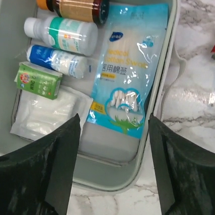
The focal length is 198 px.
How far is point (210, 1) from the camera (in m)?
0.282
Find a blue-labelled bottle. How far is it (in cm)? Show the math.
Position in the image: (58, 60)
Endpoints: (27, 51), (90, 70)
Span in the image = √((90 - 27)² + (70 - 51)²) = 66 px
True span ≈ 9.2 cm
Depth = focal length · true span / span in the image = 198 · 9.2 / 66 = 27.6 cm
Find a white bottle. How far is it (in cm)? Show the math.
Position in the image: (65, 34)
Endpoints: (23, 26), (96, 40)
Span in the image = √((96 - 23)² + (40 - 26)²) = 74 px
True span ≈ 10.5 cm
Depth = focal length · true span / span in the image = 198 · 10.5 / 74 = 28.1 cm
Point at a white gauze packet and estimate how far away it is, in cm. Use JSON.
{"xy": [45, 114], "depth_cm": 28.7}
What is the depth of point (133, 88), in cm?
26.2
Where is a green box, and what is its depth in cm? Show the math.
Position in the image: (37, 80)
Endpoints: (17, 73), (58, 87)
Span in the image = √((58 - 17)² + (87 - 73)²) = 43 px
True span ≈ 6.2 cm
Depth = focal length · true span / span in the image = 198 · 6.2 / 43 = 28.5 cm
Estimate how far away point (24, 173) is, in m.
0.065
